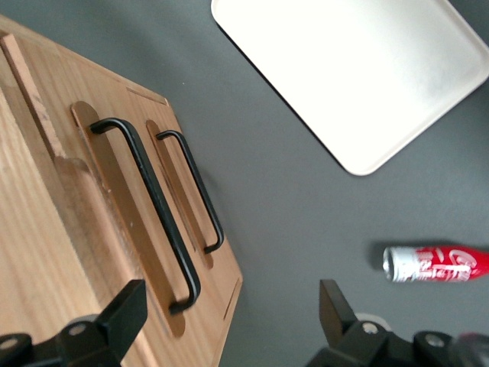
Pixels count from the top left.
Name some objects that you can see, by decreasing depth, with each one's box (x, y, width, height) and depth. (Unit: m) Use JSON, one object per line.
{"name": "white tray", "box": [212, 0, 277, 175], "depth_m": 0.459}
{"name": "red soda bottle", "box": [383, 245, 106, 37], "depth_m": 0.440}
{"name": "wooden cabinet", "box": [0, 18, 242, 348], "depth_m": 0.196}

